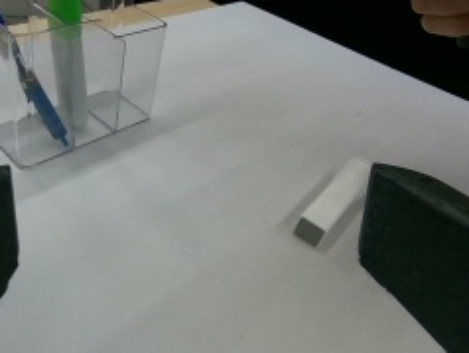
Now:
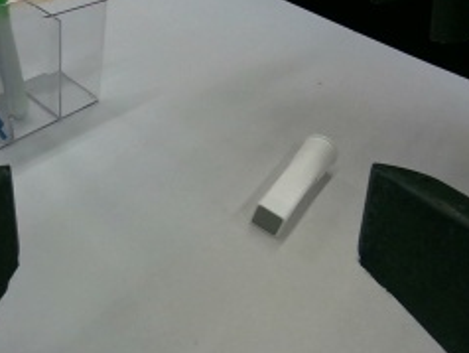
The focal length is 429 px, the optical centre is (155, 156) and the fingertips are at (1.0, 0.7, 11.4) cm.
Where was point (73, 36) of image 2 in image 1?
[134, 57]
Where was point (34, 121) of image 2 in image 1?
[92, 132]
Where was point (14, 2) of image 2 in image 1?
[86, 25]
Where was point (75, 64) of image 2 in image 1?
[131, 84]
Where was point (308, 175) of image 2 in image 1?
[349, 192]
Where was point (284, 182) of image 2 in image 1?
[326, 198]
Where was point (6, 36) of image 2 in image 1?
[78, 54]
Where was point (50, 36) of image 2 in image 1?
[114, 56]
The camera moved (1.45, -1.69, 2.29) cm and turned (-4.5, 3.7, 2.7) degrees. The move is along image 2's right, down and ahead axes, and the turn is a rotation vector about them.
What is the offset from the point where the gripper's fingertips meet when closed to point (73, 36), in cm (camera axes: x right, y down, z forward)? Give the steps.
In image 1: (134, 57)
Lens distortion: small
With the camera's turn undone = (134, 57) rotated by (4.5, -3.7, -2.7) degrees = (100, 22)
Parallax in x = 100 - 73 = 27 px
Pixels from centre = 100 - 155 = -55 px
Depth = (focal length * move right - pixels from centre * move ahead) / parallax = (429 * 1.45 - (-55) * 2.29) / 27 = (622.05 - (-125.95)) / 27 = 748 / 27 = 27.7 cm
Right of the camera = (x - centre x) * depth / focal length = (73 - 155) * 27.7 / 429 = -5.3 cm
Down from the camera = (y - centre y) * depth / focal length = (36 - 156) * 27.7 / 429 = -7.7 cm
Offset = (right, down, depth) - fingertips = (-5.3, -7.7, 27.7) - (1.0, 0.7, 11.4) = (-6.3, -8.4, 16.3) cm
Would the fingertips close on that exact spot? no
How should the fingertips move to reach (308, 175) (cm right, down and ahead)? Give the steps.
In image 1: (349, 192)
Lens distortion: small
With the camera's turn undone = (349, 192) rotated by (4.5, -3.7, -2.7) degrees = (317, 149)
Parallax in y = 149 - 175 = -26 px
Pixels from centre = 149 - 156 = -7 px
Depth = (focal length * move down - pixels from centre * move ahead) / parallax = (429 * (-1.69) - (-7) * 2.29) / (-26) = (-725.01 - (-16.03)) / (-26) = -708.98 / (-26) = 27.3 cm
Right of the camera = (x - centre x) * depth / focal length = (308 - 155) * 27.3 / 429 = 9.7 cm
Down from the camera = (y - centre y) * depth / focal length = (175 - 156) * 27.3 / 429 = 1.2 cm
Offset = (right, down, depth) - fingertips = (9.7, 1.2, 27.3) - (1.0, 0.7, 11.4) = (8.7, 0.5, 15.9) cm
Would the fingertips close on that exact spot? no
